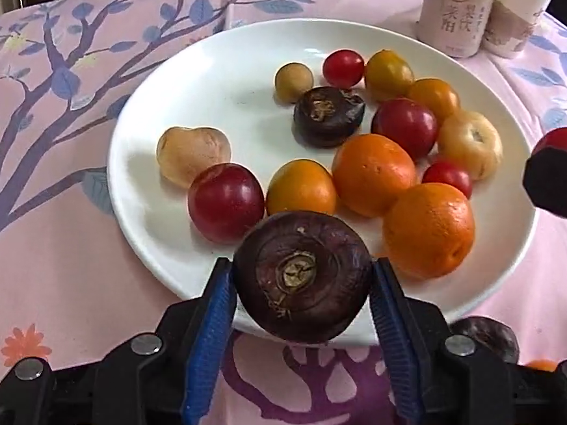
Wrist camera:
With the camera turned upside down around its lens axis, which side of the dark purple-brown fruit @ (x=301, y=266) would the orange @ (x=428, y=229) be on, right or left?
left

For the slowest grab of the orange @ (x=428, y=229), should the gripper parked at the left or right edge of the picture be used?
left

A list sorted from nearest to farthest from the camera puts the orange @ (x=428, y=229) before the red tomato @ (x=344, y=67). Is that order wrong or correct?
correct

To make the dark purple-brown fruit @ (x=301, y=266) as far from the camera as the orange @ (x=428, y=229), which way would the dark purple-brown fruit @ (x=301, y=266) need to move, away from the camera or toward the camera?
away from the camera

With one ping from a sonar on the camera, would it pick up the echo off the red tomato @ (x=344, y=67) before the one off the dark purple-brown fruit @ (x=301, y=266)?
no

